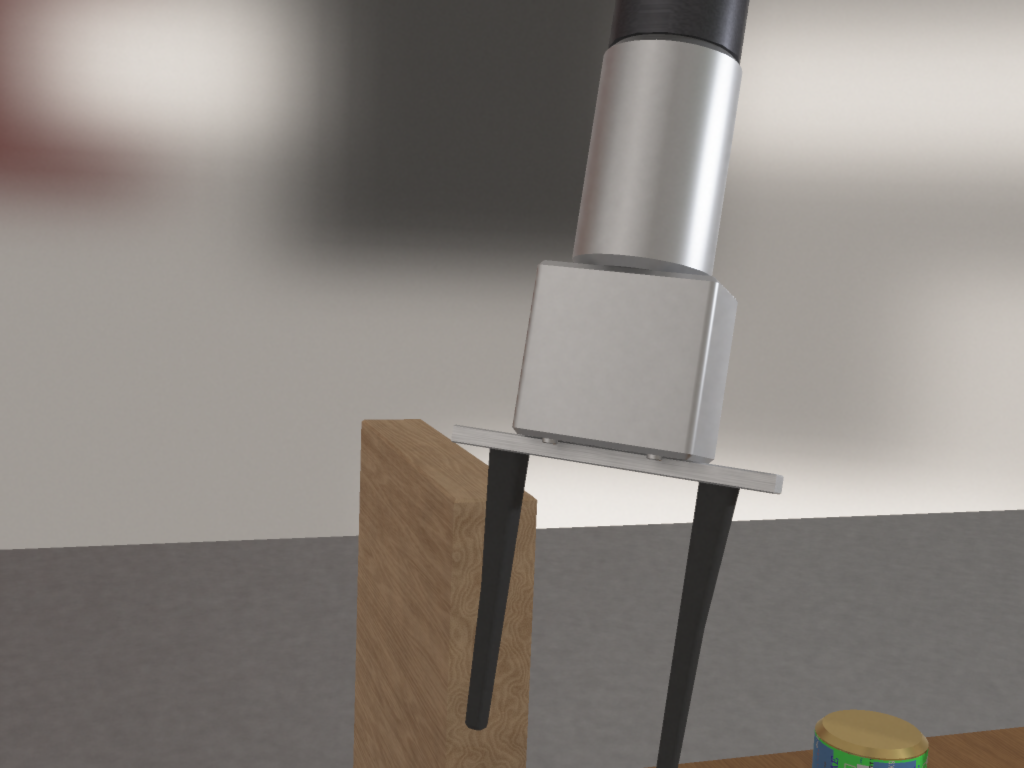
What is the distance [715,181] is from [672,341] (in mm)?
54

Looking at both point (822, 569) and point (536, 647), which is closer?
point (536, 647)

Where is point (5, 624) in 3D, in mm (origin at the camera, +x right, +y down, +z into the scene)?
(-1619, 769, 3749)

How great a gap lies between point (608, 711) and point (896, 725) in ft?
8.595

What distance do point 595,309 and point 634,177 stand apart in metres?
0.042

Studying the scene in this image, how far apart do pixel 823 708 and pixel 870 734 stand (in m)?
2.797

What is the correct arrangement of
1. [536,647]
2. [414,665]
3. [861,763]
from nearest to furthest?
1. [861,763]
2. [414,665]
3. [536,647]

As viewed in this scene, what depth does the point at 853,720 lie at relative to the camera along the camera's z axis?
0.722 m

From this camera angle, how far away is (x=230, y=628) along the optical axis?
3.795m

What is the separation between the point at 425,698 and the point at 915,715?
85.49 inches

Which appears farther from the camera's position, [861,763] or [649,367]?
[861,763]

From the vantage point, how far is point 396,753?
5.835 feet

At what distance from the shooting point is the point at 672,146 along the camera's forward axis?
0.359m

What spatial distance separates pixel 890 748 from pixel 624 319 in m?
0.439

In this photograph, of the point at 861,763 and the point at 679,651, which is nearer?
the point at 679,651

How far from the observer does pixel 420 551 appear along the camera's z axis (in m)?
1.628

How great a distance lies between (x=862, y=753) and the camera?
68.3 cm

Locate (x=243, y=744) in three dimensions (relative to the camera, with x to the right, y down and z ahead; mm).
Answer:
(-674, 905, 2944)

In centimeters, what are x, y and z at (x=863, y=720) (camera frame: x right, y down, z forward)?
(21.7, 20.7, 72.3)

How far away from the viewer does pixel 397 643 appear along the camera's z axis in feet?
5.814

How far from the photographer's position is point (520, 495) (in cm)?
38.7

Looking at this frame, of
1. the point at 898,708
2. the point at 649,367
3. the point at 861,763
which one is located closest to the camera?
the point at 649,367

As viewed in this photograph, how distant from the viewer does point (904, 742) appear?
693 mm
